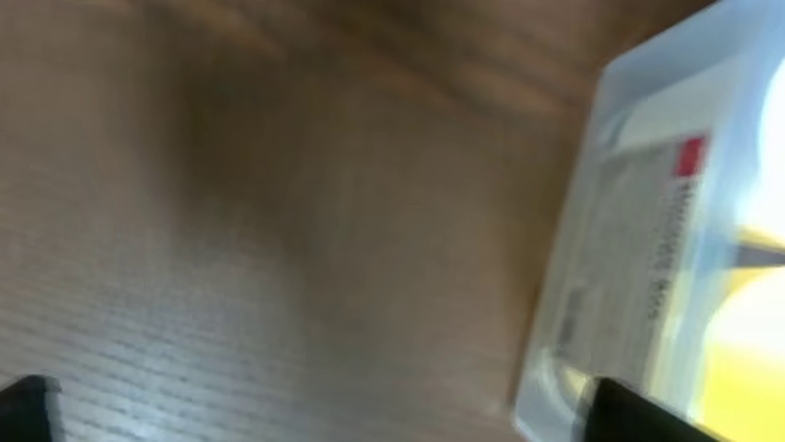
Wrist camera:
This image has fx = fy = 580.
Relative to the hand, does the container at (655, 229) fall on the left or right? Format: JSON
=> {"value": "right"}
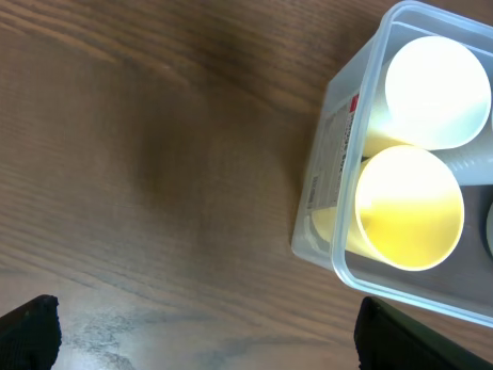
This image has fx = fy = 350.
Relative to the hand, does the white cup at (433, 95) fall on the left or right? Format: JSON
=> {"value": "right"}
